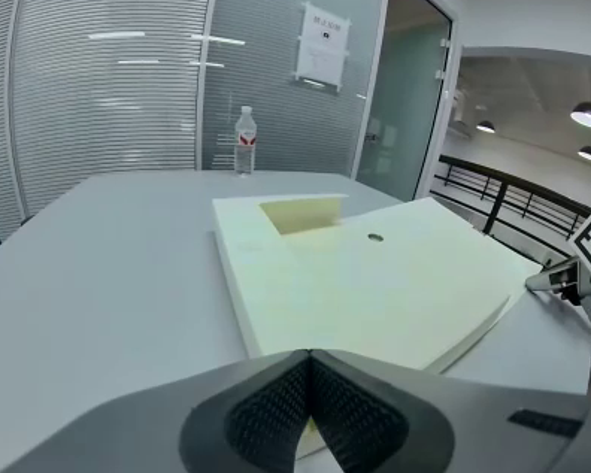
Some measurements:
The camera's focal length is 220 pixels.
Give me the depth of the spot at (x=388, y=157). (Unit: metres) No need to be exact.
~1.9 meters

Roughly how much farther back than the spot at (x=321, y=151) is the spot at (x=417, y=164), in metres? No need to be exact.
~0.5 meters

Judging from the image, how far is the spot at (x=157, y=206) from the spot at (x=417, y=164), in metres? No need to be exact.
~2.2 meters

